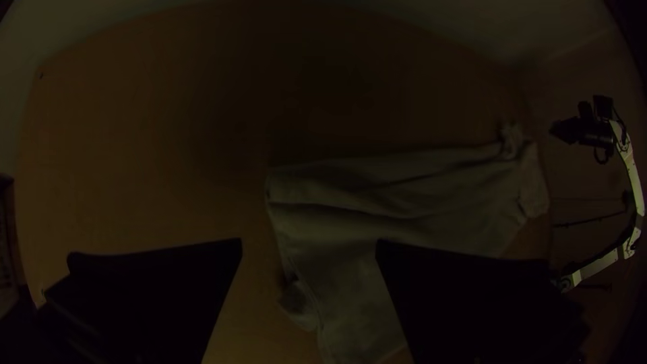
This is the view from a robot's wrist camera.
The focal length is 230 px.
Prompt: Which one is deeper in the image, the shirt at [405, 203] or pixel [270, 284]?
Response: The shirt at [405, 203].

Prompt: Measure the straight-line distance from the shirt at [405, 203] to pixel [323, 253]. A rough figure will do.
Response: 9 centimetres.

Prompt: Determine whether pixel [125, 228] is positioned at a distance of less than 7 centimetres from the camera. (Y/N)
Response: N.

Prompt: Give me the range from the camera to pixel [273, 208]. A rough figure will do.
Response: 17 centimetres.

